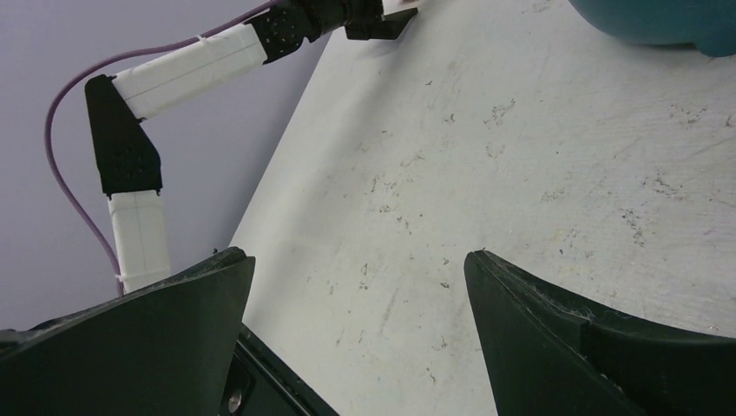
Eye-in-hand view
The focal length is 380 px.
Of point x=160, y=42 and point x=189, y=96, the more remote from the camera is point x=160, y=42.
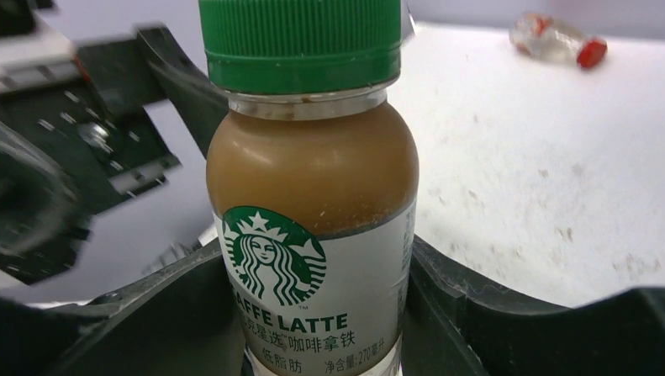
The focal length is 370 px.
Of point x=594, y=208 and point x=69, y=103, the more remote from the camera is point x=594, y=208.
